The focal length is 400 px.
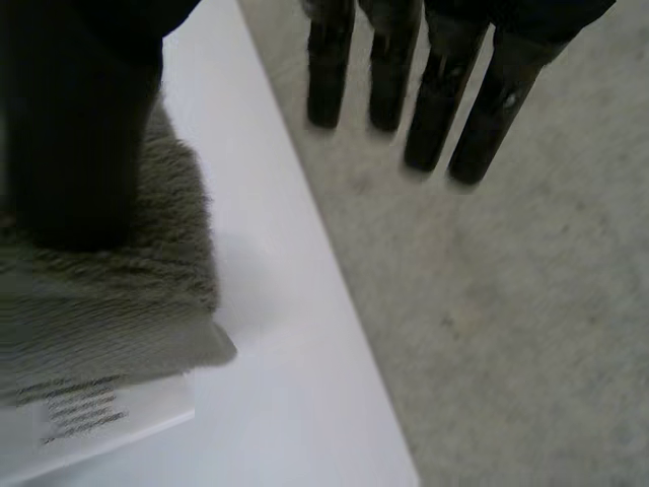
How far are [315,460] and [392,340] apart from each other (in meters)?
0.209

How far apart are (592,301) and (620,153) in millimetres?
156

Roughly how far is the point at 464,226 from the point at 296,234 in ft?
0.659

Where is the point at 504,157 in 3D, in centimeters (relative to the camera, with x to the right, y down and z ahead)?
(20.9, -9.4, 45.4)

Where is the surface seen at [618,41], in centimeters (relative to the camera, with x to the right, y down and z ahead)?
(30.4, -20.4, 40.6)

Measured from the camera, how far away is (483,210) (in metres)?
0.464

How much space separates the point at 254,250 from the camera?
1.338 ft

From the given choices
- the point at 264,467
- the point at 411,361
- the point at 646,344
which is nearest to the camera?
the point at 264,467

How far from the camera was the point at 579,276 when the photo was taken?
423 mm

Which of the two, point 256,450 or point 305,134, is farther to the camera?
point 305,134

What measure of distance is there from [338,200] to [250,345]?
259mm

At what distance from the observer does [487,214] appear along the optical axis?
0.462 meters

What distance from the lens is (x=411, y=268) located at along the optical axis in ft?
1.646

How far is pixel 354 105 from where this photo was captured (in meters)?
0.532

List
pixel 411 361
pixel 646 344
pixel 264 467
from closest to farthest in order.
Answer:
1. pixel 264 467
2. pixel 646 344
3. pixel 411 361

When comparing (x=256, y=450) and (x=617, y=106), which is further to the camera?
(x=617, y=106)

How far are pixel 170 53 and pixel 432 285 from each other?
1.295 feet

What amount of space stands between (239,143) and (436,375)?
14.40 inches

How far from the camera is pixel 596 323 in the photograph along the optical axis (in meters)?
0.417

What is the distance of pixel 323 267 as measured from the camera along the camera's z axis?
50.8cm

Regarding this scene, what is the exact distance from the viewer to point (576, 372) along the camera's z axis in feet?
1.397

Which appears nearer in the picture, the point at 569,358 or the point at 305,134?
the point at 569,358

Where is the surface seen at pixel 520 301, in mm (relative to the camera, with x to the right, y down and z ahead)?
(225, 70, 449)
